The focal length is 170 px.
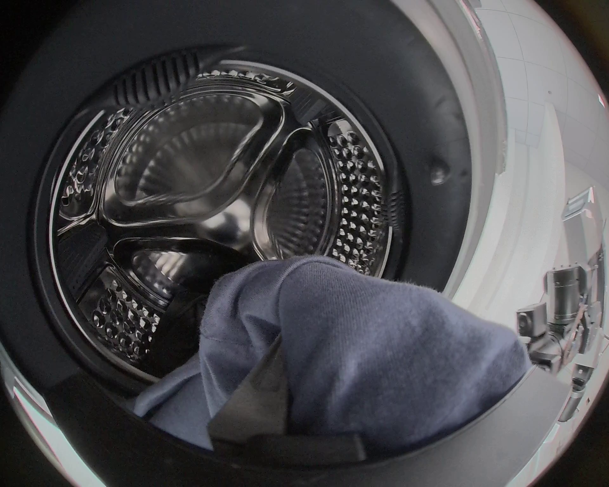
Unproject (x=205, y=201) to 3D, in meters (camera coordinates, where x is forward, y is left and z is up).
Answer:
(0.243, 0.163, 0.067)

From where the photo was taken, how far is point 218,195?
249mm

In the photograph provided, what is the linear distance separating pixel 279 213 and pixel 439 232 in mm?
277

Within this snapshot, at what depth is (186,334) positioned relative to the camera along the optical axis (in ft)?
0.659

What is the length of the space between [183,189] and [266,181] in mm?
144

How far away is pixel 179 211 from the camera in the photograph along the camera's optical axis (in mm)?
228

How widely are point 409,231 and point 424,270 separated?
0.038 meters

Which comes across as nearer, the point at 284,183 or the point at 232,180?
the point at 232,180

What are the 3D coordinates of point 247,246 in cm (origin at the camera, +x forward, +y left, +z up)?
(31.3, 11.2, -0.9)

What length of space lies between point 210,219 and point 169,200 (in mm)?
78

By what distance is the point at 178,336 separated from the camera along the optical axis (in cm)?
19.4

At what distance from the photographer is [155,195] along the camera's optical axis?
20.7 cm

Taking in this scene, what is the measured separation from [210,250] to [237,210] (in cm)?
9.1

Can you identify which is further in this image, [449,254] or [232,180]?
[232,180]

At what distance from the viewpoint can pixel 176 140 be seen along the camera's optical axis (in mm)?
200

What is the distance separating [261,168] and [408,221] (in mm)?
249

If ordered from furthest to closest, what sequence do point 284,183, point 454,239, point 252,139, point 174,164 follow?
point 284,183, point 252,139, point 174,164, point 454,239

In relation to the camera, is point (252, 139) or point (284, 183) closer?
point (252, 139)

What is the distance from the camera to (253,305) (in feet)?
0.282

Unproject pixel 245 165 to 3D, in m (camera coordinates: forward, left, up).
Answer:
(0.258, 0.102, 0.132)

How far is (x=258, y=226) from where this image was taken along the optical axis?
0.308 m

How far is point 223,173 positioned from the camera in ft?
0.805

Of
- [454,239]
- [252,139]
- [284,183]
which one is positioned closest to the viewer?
[454,239]
